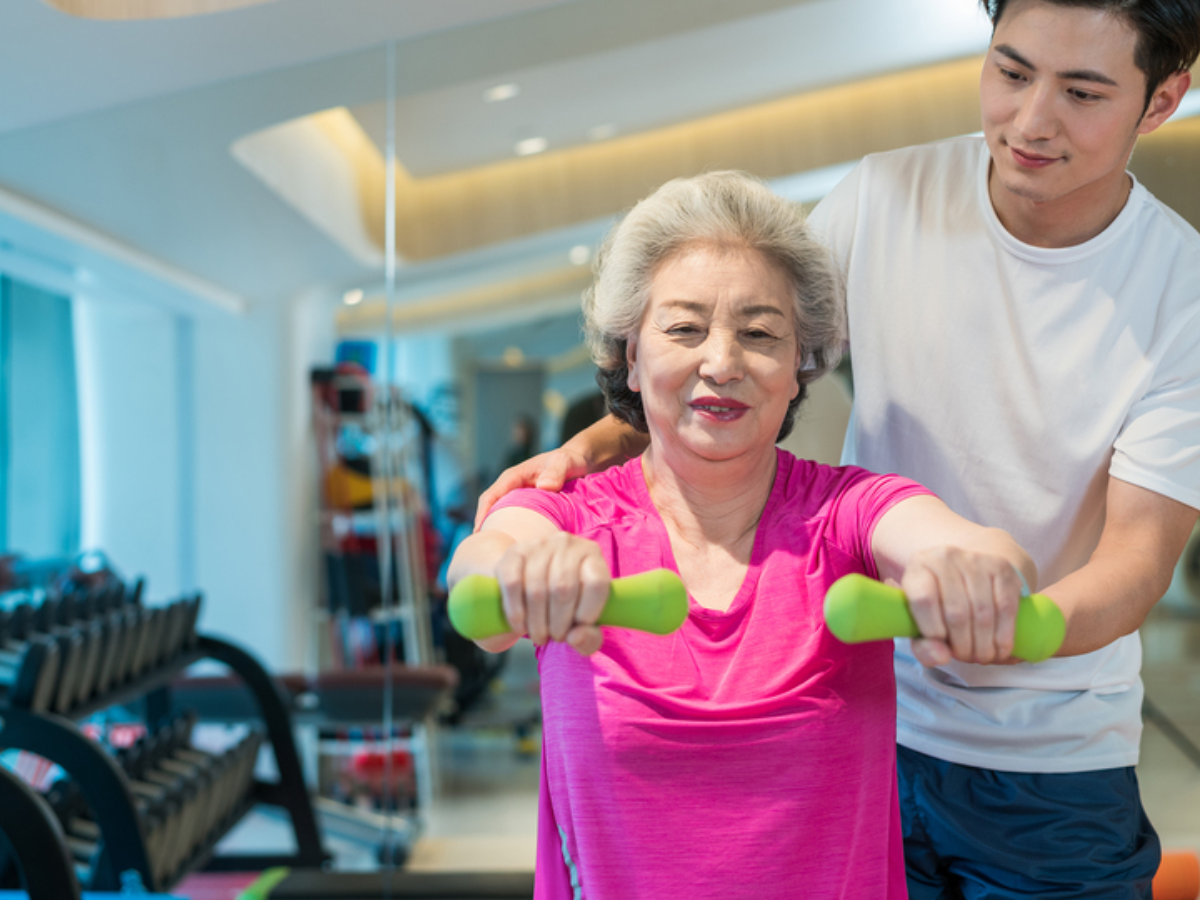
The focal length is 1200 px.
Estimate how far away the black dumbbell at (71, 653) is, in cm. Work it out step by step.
Edges: (92, 592), (66, 714)
True size ≈ 35.0 cm
Apparent size = √((92 − 66)² + (714 − 592)²) = 125 px
Depth = focal length × true size / apparent size = 1200 × 35.0 / 125 = 336.0 cm
